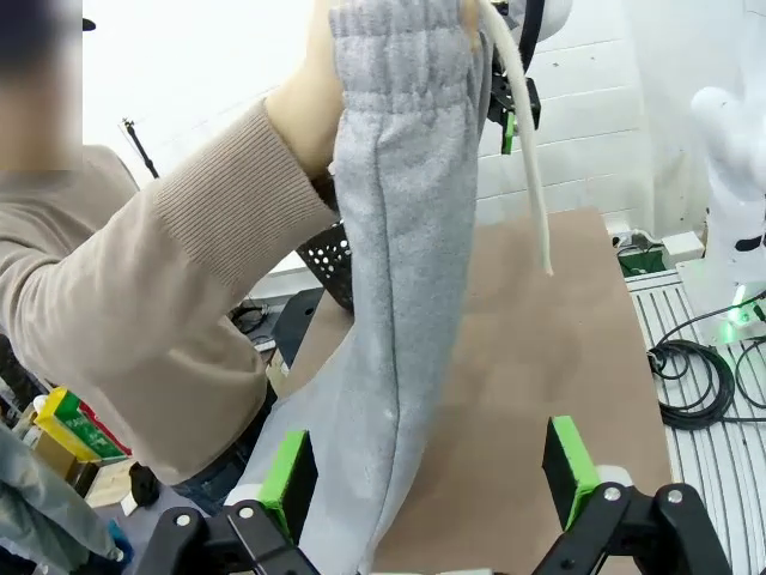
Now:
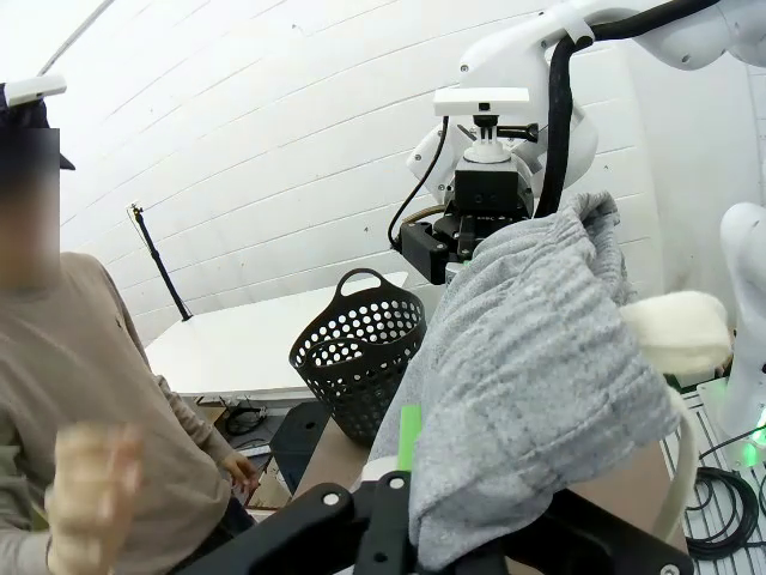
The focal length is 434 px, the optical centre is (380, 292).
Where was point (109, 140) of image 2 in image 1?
[95, 62]
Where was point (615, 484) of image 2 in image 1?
[589, 340]
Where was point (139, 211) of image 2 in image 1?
[130, 124]
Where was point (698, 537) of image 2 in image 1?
[674, 405]
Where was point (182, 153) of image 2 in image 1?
[169, 64]
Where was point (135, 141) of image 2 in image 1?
[121, 59]
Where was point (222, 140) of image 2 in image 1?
[207, 46]
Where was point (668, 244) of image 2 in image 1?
[656, 136]
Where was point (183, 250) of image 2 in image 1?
[176, 157]
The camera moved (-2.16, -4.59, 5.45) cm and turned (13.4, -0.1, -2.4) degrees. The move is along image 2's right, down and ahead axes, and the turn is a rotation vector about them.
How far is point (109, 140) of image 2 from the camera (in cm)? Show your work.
Match in image 1: (95, 62)
Lens distortion: too large to triangulate
Depth ≈ 192.0 cm
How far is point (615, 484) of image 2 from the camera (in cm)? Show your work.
Match in image 1: (589, 340)
Lens distortion: too large to triangulate
Depth ≈ 48.5 cm
